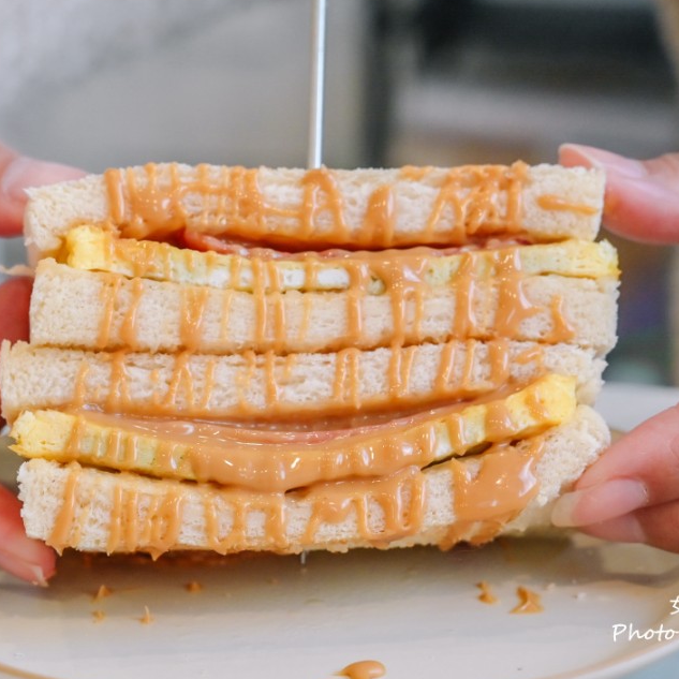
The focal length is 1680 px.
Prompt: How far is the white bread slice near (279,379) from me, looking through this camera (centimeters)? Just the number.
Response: 33

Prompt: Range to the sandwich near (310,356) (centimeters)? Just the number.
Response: 33

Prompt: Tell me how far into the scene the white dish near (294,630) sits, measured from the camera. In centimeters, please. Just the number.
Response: 32

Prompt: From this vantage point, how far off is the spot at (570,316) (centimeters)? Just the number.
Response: 33

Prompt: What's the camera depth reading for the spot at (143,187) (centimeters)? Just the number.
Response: 33

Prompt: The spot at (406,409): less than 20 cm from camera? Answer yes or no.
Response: No.

